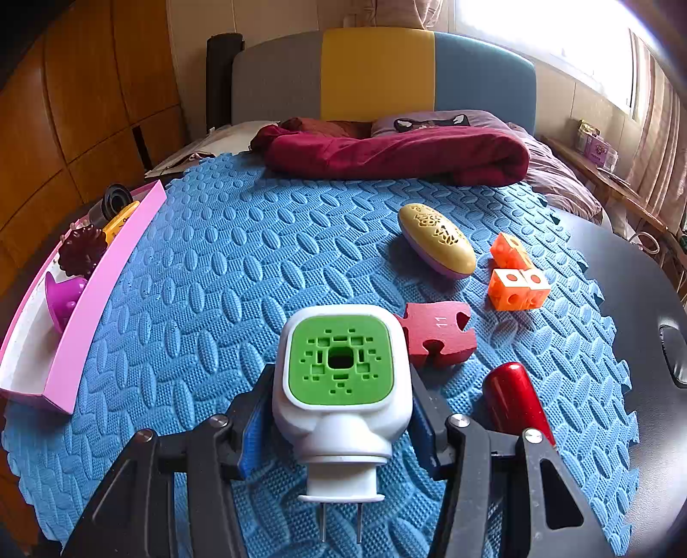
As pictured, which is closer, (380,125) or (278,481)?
(278,481)

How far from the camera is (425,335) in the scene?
122 millimetres

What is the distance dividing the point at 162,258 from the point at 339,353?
0.663 feet

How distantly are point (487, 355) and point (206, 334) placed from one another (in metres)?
0.16

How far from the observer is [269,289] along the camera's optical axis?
16.7cm

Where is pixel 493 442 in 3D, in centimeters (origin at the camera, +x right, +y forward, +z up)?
(5.1, 6.6, -4.7)

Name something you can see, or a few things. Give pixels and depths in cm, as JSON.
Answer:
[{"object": "blue foam mat", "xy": [223, 266], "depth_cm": 18.4}, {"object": "crumpled maroon cloth", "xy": [395, 155], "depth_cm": 24.6}, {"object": "gold oval case", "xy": [438, 241], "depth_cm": 15.2}, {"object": "glossy red cylinder", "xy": [515, 399], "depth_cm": 9.1}, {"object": "orange cube block", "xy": [518, 288], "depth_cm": 13.2}]

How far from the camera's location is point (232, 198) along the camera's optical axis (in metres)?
0.26

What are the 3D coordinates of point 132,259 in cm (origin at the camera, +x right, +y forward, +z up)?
(-20.6, 20.4, 4.0)

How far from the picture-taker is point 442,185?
10.48 inches

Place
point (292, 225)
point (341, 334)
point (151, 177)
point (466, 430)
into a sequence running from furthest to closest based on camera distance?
point (151, 177) > point (292, 225) > point (341, 334) > point (466, 430)

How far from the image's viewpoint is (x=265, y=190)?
265 millimetres

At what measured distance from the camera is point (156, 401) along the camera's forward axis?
115 millimetres

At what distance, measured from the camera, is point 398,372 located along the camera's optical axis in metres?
0.08

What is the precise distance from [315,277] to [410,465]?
0.412 ft

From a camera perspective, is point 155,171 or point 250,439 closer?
point 250,439

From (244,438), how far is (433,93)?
0.93 m

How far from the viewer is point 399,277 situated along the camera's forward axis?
0.17 m
